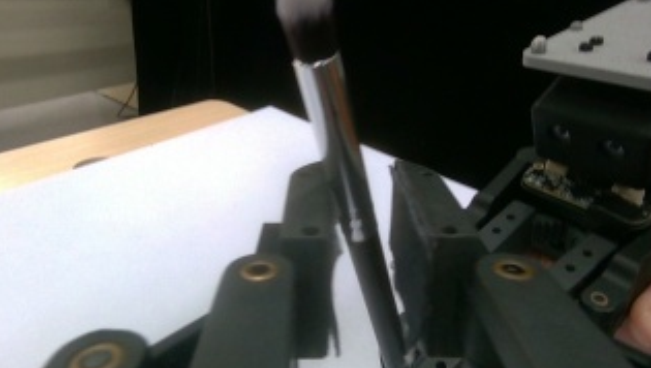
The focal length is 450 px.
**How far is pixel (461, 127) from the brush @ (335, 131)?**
Looks like 95.6 centimeters.

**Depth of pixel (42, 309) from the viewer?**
I'd say 26.9 centimeters.

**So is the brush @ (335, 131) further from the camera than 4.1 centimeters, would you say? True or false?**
True

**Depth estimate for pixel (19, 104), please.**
143.0 centimeters from the camera.

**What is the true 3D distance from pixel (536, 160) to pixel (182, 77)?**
Somewhere around 139.3 centimeters.

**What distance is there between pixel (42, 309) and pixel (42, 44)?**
About 146.8 centimeters.

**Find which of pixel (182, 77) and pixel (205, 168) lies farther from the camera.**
That's pixel (182, 77).

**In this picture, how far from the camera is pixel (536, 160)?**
19.7 centimeters from the camera.

